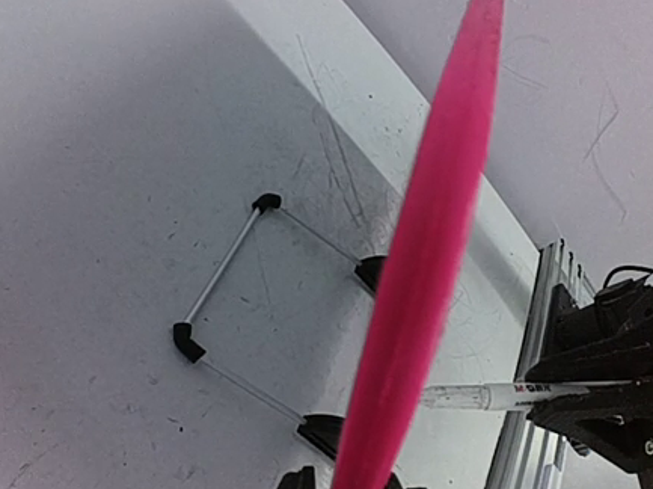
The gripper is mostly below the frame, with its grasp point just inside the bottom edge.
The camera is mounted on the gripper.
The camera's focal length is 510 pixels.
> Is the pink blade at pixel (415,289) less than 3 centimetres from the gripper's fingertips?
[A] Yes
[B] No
B
